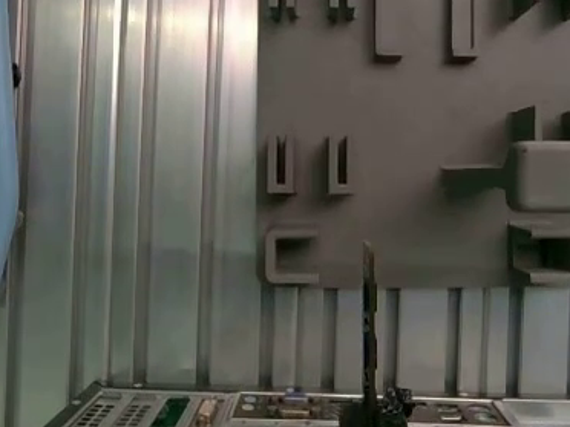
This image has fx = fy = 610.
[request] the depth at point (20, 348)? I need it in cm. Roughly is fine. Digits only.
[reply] 40
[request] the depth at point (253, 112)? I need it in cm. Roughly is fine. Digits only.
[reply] 38
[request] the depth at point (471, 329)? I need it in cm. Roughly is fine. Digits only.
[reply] 38
